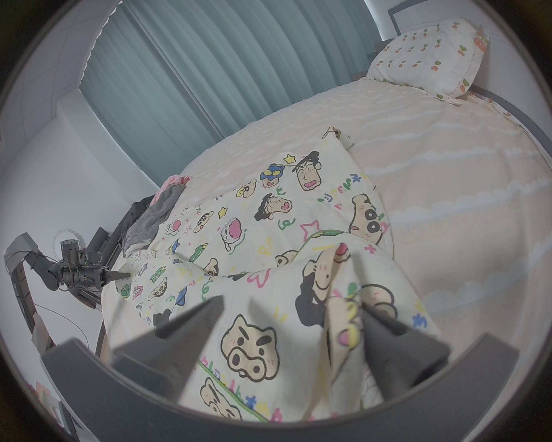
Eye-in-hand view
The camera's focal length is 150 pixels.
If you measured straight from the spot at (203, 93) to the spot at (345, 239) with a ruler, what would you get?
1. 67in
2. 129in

1.

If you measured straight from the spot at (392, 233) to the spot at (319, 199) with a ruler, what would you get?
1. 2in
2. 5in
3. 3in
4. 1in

3.

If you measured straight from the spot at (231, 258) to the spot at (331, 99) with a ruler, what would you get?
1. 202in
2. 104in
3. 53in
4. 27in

4.

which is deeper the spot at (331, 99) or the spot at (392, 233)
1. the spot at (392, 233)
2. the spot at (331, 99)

2.

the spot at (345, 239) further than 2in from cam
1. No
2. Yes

2.

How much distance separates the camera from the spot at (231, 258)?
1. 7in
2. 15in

1.

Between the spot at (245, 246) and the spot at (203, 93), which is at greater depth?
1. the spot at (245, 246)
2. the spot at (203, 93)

2.

